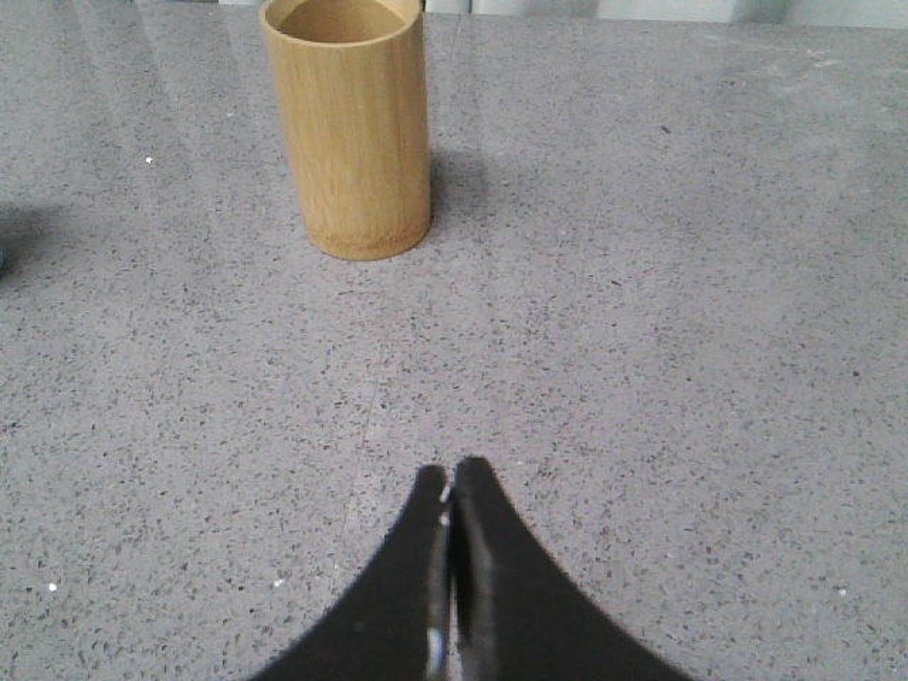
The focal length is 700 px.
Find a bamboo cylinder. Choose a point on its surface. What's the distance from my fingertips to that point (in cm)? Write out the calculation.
Where the fingertips would meet: at (467, 515), depth ~ 11.7 cm
Bamboo cylinder: at (348, 60), depth ~ 32.2 cm
Forward = object depth - fingertip depth = 32.2 - 11.7 = 20.5 cm
Right of the fingertips ~ -4.9 cm
Down from the fingertips ~ -15.3 cm
Total distance = sqrt(forward**2 + right**2 + down**2) = sqrt(20.5**2 + (-4.9)**2 + (-15.3)**2) = 26.0 cm
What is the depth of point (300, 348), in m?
0.36
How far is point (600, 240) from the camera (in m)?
0.42
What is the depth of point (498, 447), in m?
0.32
